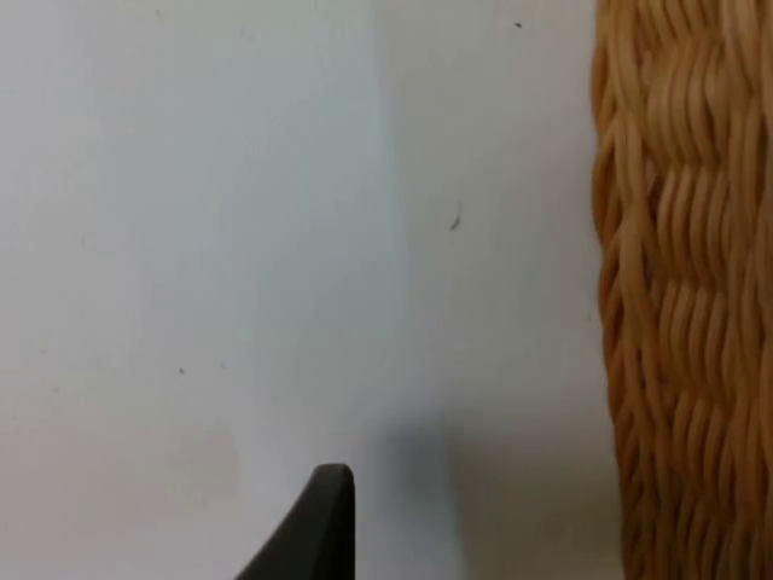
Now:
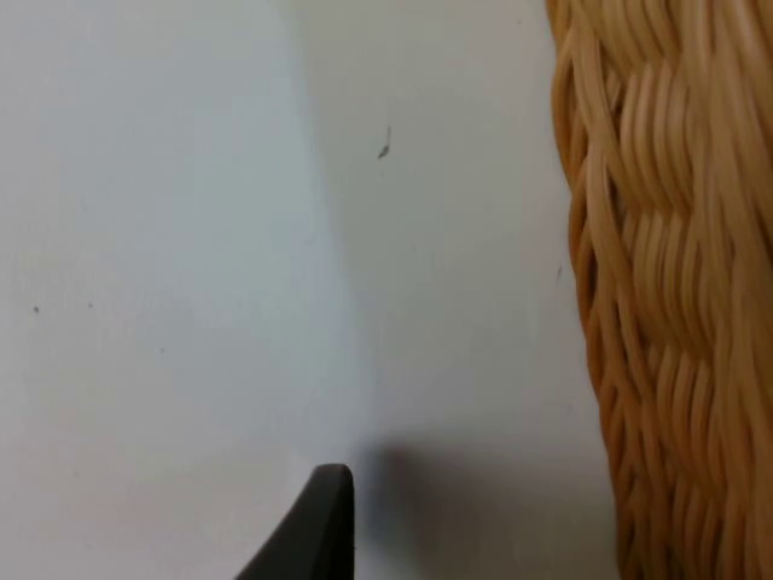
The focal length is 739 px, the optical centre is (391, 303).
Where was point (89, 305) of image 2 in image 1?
[224, 364]
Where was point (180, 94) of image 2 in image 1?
[297, 183]
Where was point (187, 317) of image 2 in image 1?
[301, 371]
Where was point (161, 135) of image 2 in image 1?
[281, 218]
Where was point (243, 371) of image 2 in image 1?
[342, 415]
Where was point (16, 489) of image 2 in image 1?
[161, 521]
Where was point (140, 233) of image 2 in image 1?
[265, 302]
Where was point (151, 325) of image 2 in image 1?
[272, 379]
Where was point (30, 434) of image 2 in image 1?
[174, 474]
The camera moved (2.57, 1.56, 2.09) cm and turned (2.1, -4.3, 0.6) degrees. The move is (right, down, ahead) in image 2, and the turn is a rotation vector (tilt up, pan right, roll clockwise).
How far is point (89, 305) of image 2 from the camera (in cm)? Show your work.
In image 1: (224, 364)
Lens distortion: small
With the camera's turn undone = (224, 364) rotated by (-2.1, 4.3, -0.6) degrees = (282, 392)
Shift in x = 282 − 89 = 193 px
Pixels from centre = 282 − 391 = -109 px
Depth = (focal length × move right − pixels from centre × move ahead) / shift = (739 × 2.57 − (-109) × 2.09) / 193 = (1899.23 − (-227.81)) / 193 = 2127.04 / 193 = 11.0 cm
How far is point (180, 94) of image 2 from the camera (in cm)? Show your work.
In image 1: (297, 183)
Lens distortion: small
With the camera's turn undone = (297, 183) rotated by (-2.1, 4.3, -0.6) degrees = (352, 212)
Shift in x = 352 − 180 = 172 px
Pixels from centre = 352 − 391 = -39 px
Depth = (focal length × move right − pixels from centre × move ahead) / shift = (739 × 2.57 − (-39) × 2.09) / 172 = (1899.23 − (-81.51)) / 172 = 1980.74 / 172 = 11.5 cm
